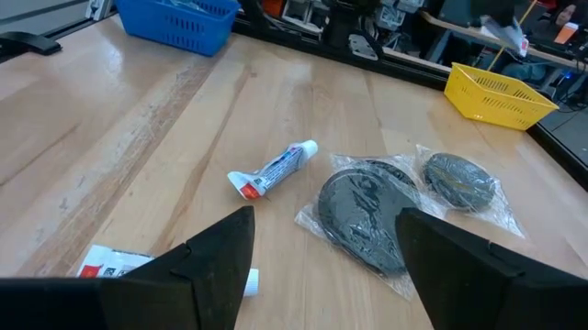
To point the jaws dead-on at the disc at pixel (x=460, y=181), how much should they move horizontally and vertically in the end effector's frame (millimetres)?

right 171, then down 75

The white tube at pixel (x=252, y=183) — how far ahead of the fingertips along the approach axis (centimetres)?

12.2

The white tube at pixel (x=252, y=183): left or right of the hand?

left

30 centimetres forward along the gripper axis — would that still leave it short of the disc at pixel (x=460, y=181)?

No.

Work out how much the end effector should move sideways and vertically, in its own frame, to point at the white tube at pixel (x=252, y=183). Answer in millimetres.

left 46, then down 40

